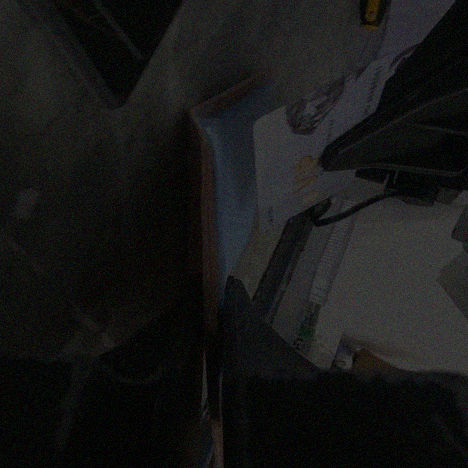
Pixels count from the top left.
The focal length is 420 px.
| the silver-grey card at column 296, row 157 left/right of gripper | Right. |
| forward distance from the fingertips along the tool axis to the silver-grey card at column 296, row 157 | 4.7cm. |
